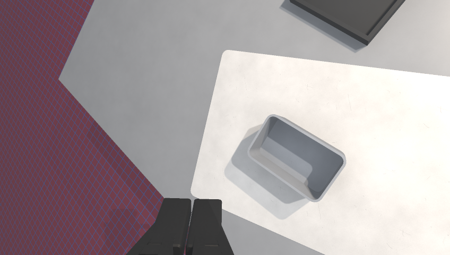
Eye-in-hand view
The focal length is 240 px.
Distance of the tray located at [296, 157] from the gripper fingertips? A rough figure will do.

~0.28 m.

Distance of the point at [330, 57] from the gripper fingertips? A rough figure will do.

~0.31 m.

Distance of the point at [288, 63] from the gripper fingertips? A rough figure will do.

~0.31 m.

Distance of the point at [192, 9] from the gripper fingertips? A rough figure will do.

~0.42 m.

